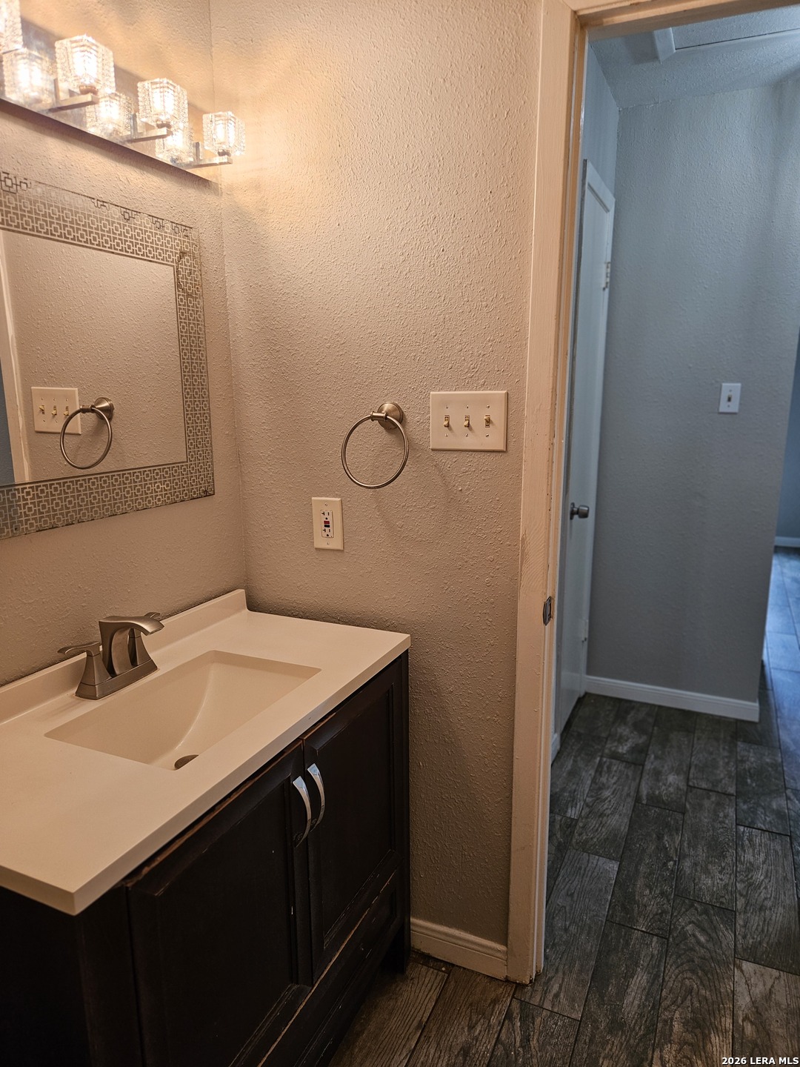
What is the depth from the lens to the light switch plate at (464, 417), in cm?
152.0
